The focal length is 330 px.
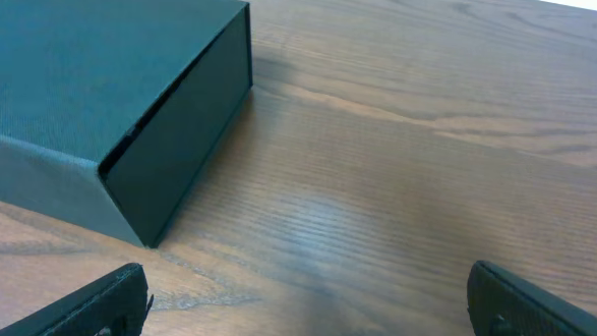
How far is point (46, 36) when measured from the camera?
201 millimetres

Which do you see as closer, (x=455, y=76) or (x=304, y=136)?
(x=304, y=136)

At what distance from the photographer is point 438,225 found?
0.793 ft

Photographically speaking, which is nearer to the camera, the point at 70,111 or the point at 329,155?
the point at 70,111

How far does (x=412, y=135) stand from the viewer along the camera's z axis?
0.970ft

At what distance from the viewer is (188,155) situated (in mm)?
227

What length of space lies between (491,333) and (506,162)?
0.248 meters

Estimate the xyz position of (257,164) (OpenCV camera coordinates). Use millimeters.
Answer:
(-32, -3, 264)

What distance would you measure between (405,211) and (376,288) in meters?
0.066

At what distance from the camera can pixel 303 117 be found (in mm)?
301

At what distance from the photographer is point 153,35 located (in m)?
0.210

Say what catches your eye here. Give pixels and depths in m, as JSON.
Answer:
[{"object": "box", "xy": [168, 138], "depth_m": 0.196}]

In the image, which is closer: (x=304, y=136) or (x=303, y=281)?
(x=303, y=281)

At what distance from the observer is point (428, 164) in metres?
0.277

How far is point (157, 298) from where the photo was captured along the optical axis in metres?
0.198

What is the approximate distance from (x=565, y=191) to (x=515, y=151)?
50mm

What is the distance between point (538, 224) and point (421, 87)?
0.546ft

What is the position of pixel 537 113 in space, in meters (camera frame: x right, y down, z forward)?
(0.242, -0.055, 0.327)
